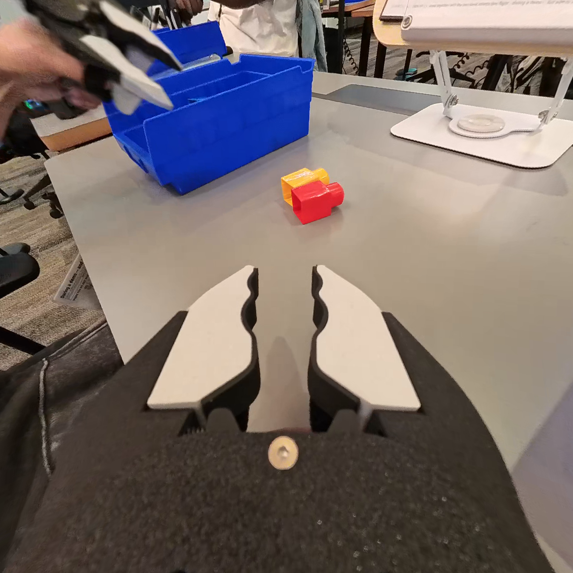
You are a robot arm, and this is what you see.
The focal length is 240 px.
Q: is pixel (505, 180) further away than 20 centimetres from cam
A: yep
Q: is pixel (450, 131) further away than 20 centimetres from cam
A: yep
Q: is pixel (31, 561) further away than 2.1 centimetres from cam
A: yep
